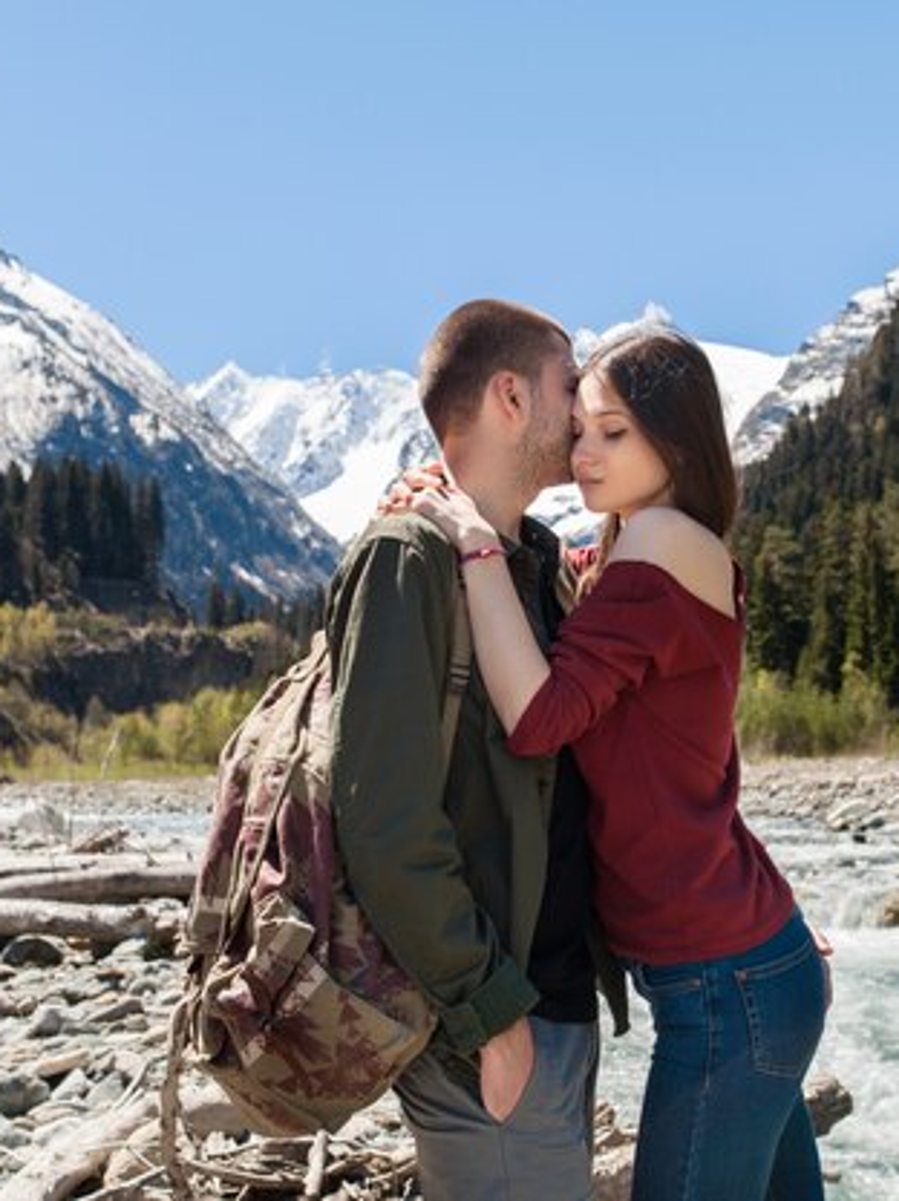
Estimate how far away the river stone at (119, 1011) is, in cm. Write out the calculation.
Edges: (86, 1020), (142, 1001)
True size ~ 31.2 cm
Size in pixels = sqrt((142 - 86)**2 + (1020 - 1001)**2) = 59 px
Focal length ~ 1330 px
Distance = focal length * true size / size in pixels = 1330 * 31.2 / 59 = 703.3 cm
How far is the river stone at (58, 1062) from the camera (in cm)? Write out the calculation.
Edges: (32, 1070), (92, 1058)
True size ~ 27.4 cm
Size in pixels = sqrt((92 - 32)**2 + (1070 - 1058)**2) = 61 px
Distance = focal length * true size / size in pixels = 1330 * 27.4 / 61 = 597.4 cm
